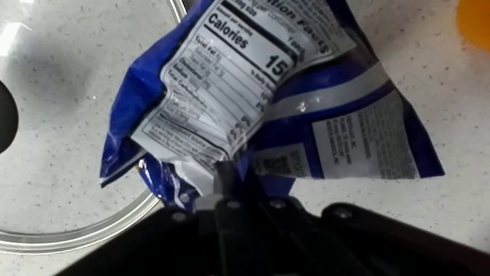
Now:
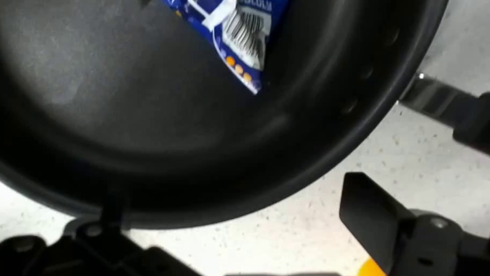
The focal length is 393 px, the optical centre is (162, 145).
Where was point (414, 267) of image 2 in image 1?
on the gripper
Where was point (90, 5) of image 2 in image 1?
out of view
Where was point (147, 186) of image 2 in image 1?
out of view
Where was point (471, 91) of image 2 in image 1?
out of view
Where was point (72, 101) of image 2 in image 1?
out of view
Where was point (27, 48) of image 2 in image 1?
out of view
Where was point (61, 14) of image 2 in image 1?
out of view
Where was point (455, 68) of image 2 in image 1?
out of view
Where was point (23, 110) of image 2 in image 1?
out of view
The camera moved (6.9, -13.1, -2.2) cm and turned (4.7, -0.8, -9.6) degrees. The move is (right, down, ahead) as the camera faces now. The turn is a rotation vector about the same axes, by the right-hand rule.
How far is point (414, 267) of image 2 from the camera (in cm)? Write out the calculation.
In image 1: it moves with the camera, so can't triangulate
Depth ≈ 8.8 cm
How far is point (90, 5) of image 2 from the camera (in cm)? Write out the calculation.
In image 1: out of view, so can't triangulate
Depth ≈ 24.3 cm
